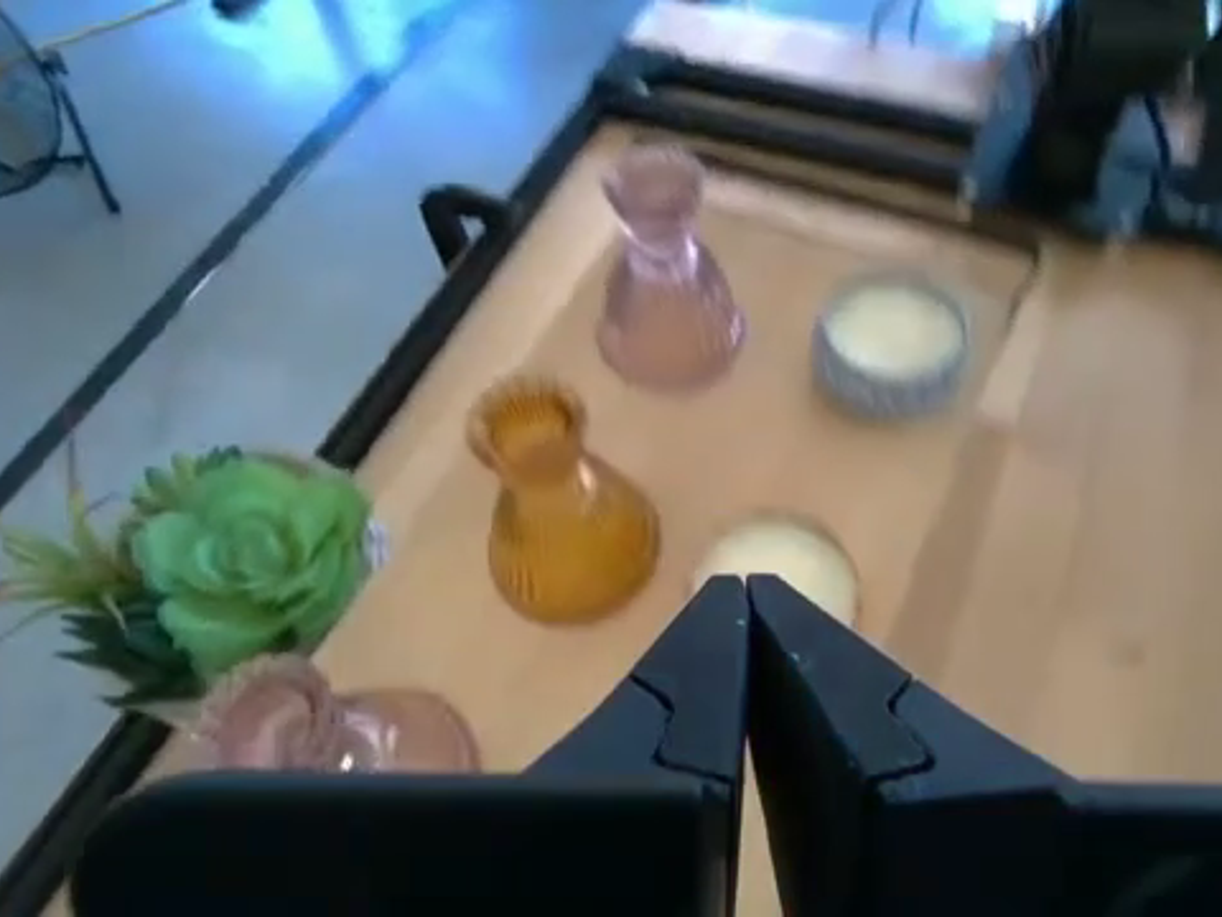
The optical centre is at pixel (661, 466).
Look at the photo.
From the gripper camera's point of view, where exactly is the amber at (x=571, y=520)? Please answer with x, y, z in centimeters using the axes x right, y down, z forward.
=> (-3.2, 1.9, 29.6)
